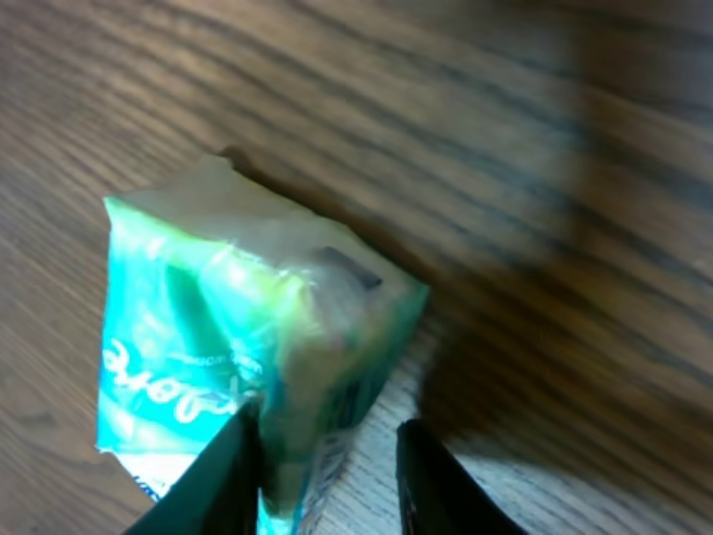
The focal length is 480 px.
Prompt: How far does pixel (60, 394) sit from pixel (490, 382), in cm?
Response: About 15.1 centimetres.

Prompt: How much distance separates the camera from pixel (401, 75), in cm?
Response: About 7.8 centimetres.

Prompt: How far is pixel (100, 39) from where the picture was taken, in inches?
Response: About 4.1 inches.

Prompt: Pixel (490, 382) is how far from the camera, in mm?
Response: About 90 millimetres.

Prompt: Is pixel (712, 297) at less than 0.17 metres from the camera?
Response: Yes.

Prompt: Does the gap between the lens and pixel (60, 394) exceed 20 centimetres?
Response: No.

